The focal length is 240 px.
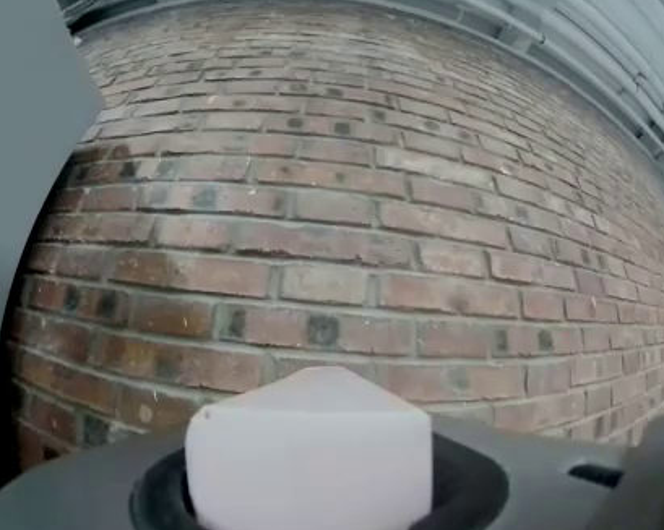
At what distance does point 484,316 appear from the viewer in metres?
0.32

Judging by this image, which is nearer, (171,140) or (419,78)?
(171,140)

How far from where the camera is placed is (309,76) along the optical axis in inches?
18.58

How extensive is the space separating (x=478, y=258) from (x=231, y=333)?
36.4 centimetres

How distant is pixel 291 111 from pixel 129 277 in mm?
392

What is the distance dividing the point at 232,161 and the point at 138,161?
17.7cm

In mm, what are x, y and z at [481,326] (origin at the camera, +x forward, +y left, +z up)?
(311, -211, -83)

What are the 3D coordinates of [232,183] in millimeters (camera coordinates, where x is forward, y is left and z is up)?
(341, 145, 123)

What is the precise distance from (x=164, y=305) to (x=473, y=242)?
0.45 m

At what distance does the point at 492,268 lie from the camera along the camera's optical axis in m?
0.35

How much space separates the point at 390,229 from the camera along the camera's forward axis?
346 mm

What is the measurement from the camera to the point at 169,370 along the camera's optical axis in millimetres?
236

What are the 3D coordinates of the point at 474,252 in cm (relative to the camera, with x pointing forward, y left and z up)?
(35.5, -22.0, 2.3)

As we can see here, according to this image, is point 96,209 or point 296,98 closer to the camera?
point 96,209

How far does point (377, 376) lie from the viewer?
0.27m

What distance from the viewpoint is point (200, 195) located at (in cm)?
32.8

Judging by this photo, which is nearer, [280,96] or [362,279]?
[362,279]

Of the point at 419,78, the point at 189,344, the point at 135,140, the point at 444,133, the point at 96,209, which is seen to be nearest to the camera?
the point at 189,344

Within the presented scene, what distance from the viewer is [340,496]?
0.198 feet

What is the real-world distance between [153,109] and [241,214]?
1.178 feet

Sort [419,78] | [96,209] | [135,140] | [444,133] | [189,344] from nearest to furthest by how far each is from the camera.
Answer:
[189,344]
[96,209]
[135,140]
[444,133]
[419,78]

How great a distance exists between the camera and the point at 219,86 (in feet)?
1.42

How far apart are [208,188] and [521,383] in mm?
544
